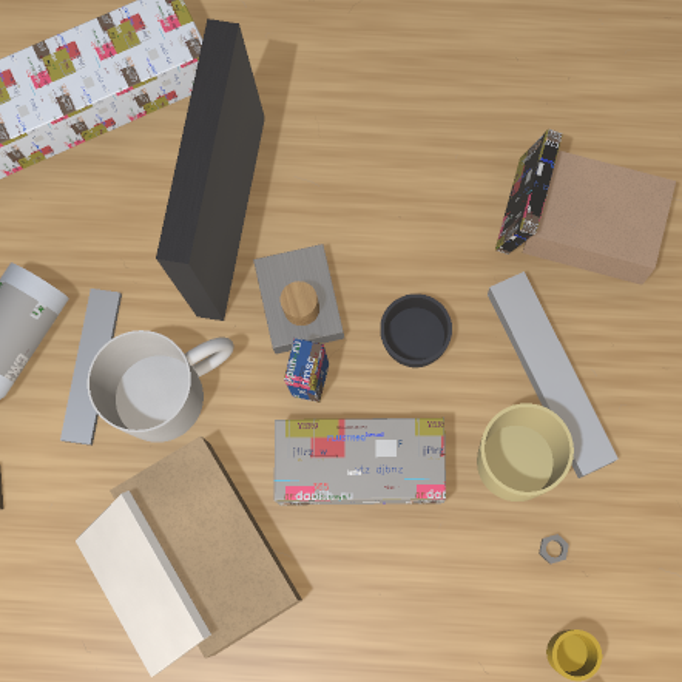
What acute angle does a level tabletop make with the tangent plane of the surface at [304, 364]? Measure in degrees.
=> 0 deg
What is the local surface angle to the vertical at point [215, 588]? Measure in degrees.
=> 90 deg
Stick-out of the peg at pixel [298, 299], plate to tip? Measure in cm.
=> 2.8 centimetres
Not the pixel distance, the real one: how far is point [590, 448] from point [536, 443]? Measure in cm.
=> 4.3 centimetres
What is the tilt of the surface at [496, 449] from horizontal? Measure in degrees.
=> 0 deg
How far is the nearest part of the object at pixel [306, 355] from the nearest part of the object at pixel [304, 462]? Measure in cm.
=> 1.9 centimetres
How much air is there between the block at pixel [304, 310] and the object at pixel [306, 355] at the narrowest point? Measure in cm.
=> 0.8 centimetres
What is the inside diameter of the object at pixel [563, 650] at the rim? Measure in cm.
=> 2.8 centimetres
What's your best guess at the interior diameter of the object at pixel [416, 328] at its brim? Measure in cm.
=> 4.8 centimetres
